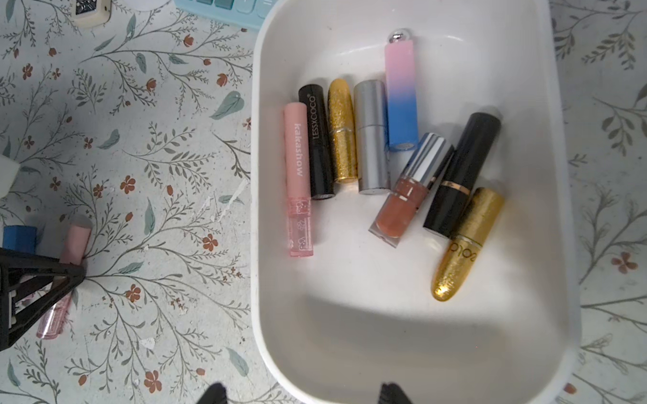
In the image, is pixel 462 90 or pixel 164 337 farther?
pixel 164 337

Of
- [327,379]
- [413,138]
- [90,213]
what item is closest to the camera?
[327,379]

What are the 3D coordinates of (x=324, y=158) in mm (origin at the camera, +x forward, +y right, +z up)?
(242, 0, 29)

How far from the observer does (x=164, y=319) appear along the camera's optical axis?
0.27 meters

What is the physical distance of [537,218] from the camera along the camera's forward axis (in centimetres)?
18.5

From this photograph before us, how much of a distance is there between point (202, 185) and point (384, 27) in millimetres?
190

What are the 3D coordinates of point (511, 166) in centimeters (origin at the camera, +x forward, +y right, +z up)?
(21.5, 12.0, 2.1)

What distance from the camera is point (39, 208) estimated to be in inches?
12.73

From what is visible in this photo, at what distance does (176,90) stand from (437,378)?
31.0cm

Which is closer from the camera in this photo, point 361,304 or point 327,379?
point 327,379

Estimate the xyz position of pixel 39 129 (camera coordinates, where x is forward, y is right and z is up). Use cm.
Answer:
(33.8, -30.8, 7.2)

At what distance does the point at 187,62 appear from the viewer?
0.31 m

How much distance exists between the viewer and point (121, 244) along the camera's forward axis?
295mm

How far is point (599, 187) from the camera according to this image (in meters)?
0.22

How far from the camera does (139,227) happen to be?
0.29 m

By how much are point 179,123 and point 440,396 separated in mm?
289

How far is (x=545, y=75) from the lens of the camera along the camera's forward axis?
0.574 ft

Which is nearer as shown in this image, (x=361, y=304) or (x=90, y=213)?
(x=361, y=304)

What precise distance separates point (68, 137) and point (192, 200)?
16.6cm

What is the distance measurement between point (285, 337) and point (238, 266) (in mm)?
82

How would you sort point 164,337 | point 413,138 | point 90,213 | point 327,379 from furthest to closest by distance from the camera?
point 90,213, point 164,337, point 413,138, point 327,379

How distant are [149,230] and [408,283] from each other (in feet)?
0.76

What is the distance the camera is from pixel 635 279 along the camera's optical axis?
0.687 ft
